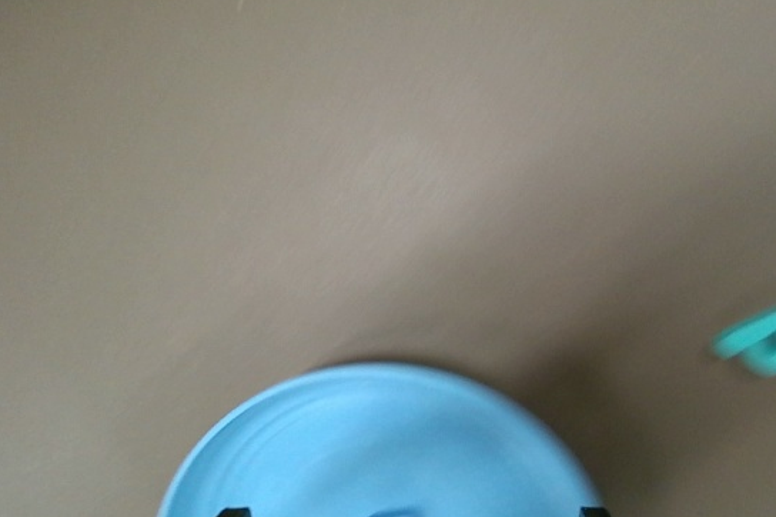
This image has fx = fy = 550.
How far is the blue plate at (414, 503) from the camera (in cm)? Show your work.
Real size ~ 18.0 cm
Edges: (163, 504), (591, 504)
Apparent size = 591 - 163 = 428 px
Depth = focal length * real size / apparent size = 550 * 18.0 / 428 = 23.1 cm
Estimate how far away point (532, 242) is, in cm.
23.8
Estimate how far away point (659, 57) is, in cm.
22.5
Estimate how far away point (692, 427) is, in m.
0.25
